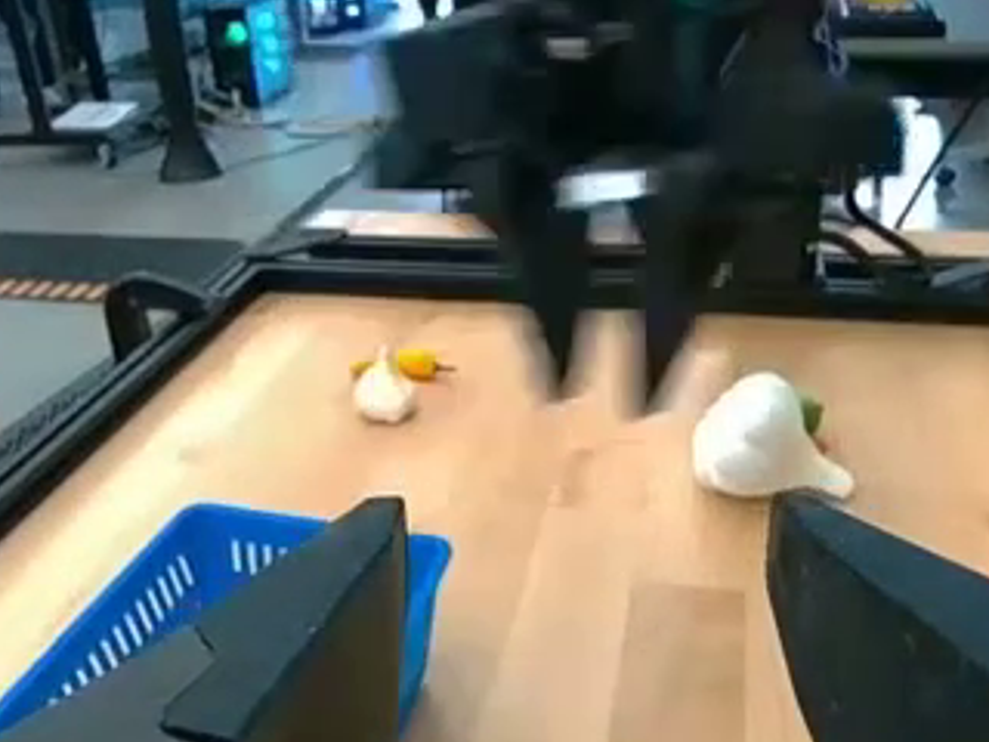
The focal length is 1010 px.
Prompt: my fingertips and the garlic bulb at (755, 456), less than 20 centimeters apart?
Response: No

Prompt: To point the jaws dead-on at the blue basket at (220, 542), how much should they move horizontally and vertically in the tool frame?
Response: Left: 12.3 centimeters, then down: 13.7 centimeters

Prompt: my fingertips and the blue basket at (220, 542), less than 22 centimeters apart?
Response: No

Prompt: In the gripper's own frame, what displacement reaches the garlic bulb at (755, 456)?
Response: Right: 10.3 centimeters, then down: 13.2 centimeters, then forward: 32.4 centimeters

